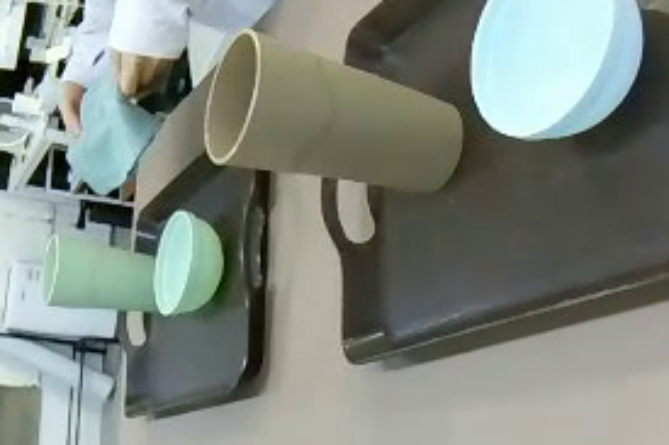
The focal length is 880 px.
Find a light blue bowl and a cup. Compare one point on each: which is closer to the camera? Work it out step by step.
Light blue bowl: pixel (555, 40), depth ≈ 44.2 cm
Cup: pixel (293, 108), depth ≈ 51.7 cm
Depths: 44.2 < 51.7
Answer: light blue bowl
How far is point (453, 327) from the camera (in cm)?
57.8
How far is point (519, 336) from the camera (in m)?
0.531
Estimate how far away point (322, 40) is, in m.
0.810
